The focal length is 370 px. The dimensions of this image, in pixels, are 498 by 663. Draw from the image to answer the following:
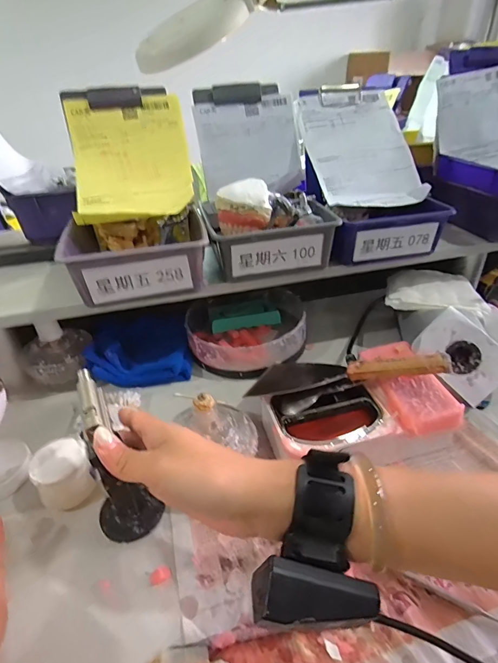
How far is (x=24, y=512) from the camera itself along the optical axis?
1.228ft

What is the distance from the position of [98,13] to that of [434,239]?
3.015 feet

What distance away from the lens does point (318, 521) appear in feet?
0.726

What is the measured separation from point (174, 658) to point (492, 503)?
0.806ft

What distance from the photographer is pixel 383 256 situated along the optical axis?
19.58 inches

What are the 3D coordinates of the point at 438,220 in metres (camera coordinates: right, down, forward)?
(0.246, -0.144, 0.483)

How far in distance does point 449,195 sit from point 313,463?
60.0 cm

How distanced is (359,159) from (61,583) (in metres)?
0.625

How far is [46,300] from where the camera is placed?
49.5 cm

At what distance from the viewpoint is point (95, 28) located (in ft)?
2.863

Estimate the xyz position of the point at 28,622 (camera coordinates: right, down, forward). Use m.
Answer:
(-0.172, 0.228, 0.291)

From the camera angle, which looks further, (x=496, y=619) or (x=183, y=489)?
(x=496, y=619)

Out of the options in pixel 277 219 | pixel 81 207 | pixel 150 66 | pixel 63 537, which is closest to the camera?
pixel 63 537

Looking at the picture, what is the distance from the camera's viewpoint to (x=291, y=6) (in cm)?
69.5

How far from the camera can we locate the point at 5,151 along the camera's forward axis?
60.0 cm

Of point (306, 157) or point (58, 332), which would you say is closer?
point (58, 332)

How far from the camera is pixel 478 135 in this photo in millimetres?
682

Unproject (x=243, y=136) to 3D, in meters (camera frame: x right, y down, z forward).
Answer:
(-0.008, -0.290, 0.553)

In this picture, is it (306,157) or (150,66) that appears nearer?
(306,157)

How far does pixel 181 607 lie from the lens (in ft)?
0.978

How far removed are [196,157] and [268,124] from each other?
121mm

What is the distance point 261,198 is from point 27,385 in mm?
408

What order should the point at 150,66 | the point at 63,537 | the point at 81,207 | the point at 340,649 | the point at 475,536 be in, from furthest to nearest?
the point at 150,66
the point at 81,207
the point at 63,537
the point at 340,649
the point at 475,536
